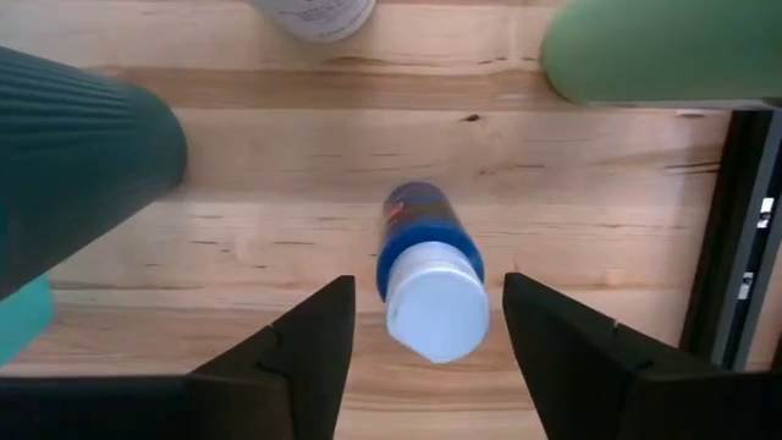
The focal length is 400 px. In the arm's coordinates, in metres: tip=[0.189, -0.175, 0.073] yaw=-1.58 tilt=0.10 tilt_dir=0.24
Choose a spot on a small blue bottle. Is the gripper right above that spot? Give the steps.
Small blue bottle: pixel (427, 275)
Going straight down, the gripper lands at: (436, 288)
Gap right in the picture ≈ -0.004 m
Gap up in the picture ≈ 0.009 m
Picture right, in the arm's axes = (cos(yaw), sin(yaw)) = (cos(-1.58), sin(-1.58)) = (-0.009, -1.000)
Picture up, in the arm's axes = (-sin(yaw), cos(yaw)) = (1.000, -0.009)
Move = gap right × picture right + gap up × picture up = -0.004 × (-0.009, -1.000) + 0.009 × (1.000, -0.009) = (0.009, 0.004) m
New position = tip + move = (0.189, -0.175) + (0.009, 0.004) = (0.198, -0.171) m
Length of the move = √(0.009² + 0.004²) = 0.010 m
Lined up (within 0.02 m)? 0.010 < 0.02, so yes
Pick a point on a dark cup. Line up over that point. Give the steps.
Dark cup: pixel (73, 171)
Going straight down, the gripper lands at: (436, 288)
Gap right in the picture ≈ -0.099 m
Gap up in the picture ≈ 0.031 m
Picture right, in the arm's axes = (cos(yaw), sin(yaw)) = (cos(-1.58), sin(-1.58)) = (-0.009, -1.000)
Picture up, in the arm's axes = (-sin(yaw), cos(yaw)) = (1.000, -0.009)
Move = gap right × picture right + gap up × picture up = -0.099 × (-0.009, -1.000) + 0.031 × (1.000, -0.009) = (0.032, 0.099) m
New position = tip + move = (0.189, -0.175) + (0.032, 0.099) = (0.221, -0.076) m
Length of the move = √(0.032² + 0.099²) = 0.104 m
Lined up before the move (within 0.02 m)? 0.104 ≥ 0.02, so no
